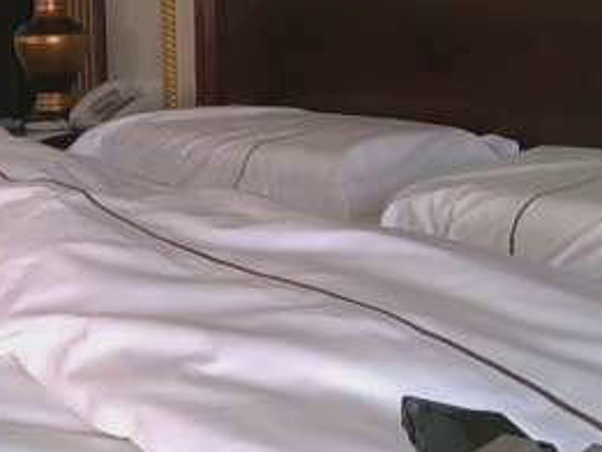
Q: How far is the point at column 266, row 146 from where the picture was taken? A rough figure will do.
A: Approx. 152 centimeters.
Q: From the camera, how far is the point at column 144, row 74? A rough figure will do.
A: Approx. 251 centimeters.
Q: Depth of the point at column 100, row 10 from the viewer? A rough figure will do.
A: Approx. 266 centimeters.
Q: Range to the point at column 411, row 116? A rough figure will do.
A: Approx. 175 centimeters.
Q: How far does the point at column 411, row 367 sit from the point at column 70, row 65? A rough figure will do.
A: Approx. 211 centimeters.
